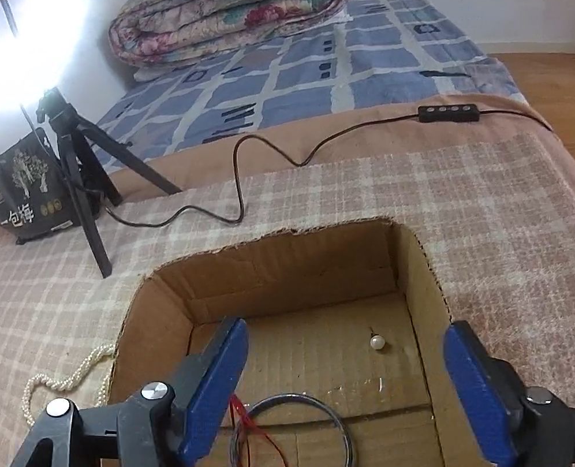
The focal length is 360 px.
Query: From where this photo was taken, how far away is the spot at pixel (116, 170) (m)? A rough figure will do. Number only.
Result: 0.53
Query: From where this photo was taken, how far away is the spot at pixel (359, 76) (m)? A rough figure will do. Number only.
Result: 0.54
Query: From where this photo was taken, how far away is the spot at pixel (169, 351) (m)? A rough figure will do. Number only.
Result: 0.22
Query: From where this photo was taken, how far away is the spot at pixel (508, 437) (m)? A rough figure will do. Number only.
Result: 0.06
